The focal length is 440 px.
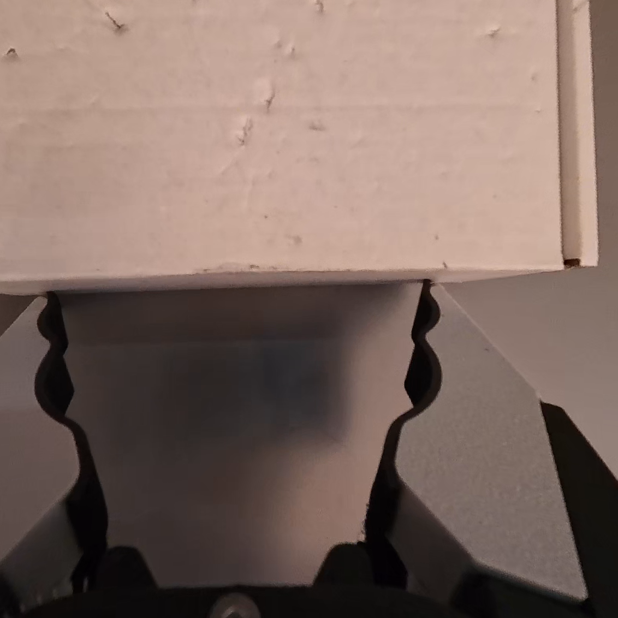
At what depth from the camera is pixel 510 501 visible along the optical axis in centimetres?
7.2

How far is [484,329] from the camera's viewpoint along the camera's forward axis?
6.79 inches

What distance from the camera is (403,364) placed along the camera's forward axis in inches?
6.53

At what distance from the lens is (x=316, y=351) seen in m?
0.159

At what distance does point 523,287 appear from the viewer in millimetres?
175

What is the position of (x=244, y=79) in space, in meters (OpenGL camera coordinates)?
(-0.015, 0.052, -0.099)

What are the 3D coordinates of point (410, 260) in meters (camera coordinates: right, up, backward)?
(0.022, 0.011, -0.107)

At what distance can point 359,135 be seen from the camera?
0.344ft

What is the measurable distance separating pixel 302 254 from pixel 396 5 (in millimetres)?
61

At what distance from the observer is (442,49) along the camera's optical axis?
0.356 feet

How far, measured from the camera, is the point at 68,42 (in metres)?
0.091

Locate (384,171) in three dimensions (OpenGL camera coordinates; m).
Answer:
(0.016, 0.032, -0.106)

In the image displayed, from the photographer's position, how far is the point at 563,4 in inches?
4.53
